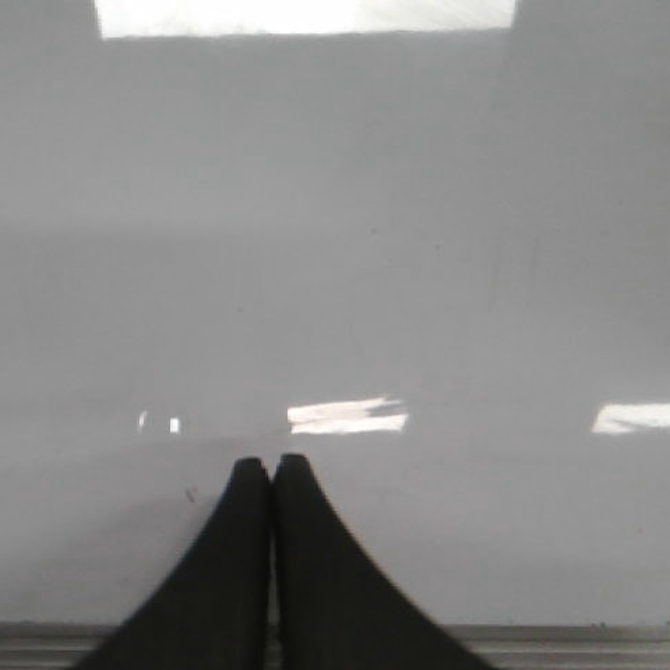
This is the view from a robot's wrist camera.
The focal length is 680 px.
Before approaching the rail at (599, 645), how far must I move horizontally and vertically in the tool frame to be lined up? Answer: Right: 7cm and down: 5cm
